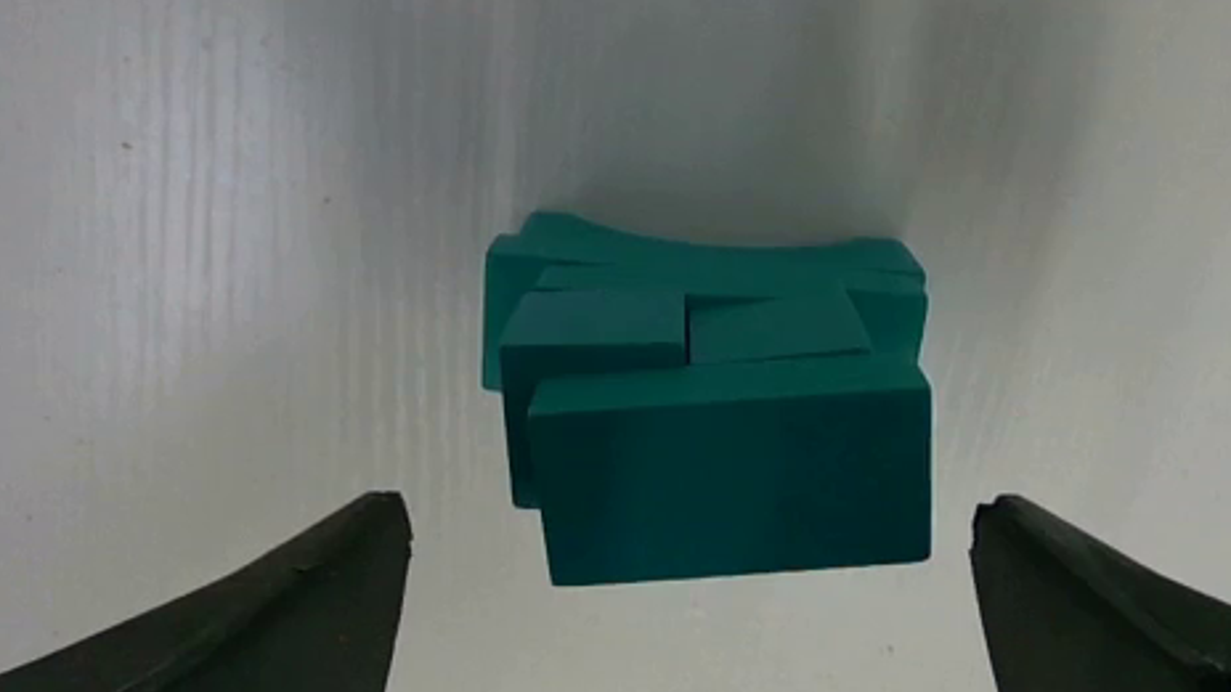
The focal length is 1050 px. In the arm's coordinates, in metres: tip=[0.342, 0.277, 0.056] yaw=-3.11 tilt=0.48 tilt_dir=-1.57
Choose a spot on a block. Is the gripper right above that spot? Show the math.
Block: pixel (746, 465)
Going straight down, the gripper lands at: (689, 517)
Offset right in the image ≈ 0.007 m
Offset up in the image ≈ 0.015 m
Image right, in the arm's axes = (cos(yaw), sin(yaw)) = (cos(-3.11), sin(-3.11)) = (-1.000, -0.032)
Image up, in the arm's axes = (-sin(yaw), cos(yaw)) = (0.032, -1.000)
Move = offset right × image right + offset up × image up = 0.007 × (-1.000, -0.032) + 0.015 × (0.032, -1.000) = (-0.007, -0.015) m
Goal = tip + move = (0.342, 0.277) + (-0.007, -0.015) = (0.335, 0.262) m
Length of the move = √((-0.007)² + (-0.015)²) = 0.017 m
Lined up (within 0.02 m)? 0.017 < 0.02, so yes
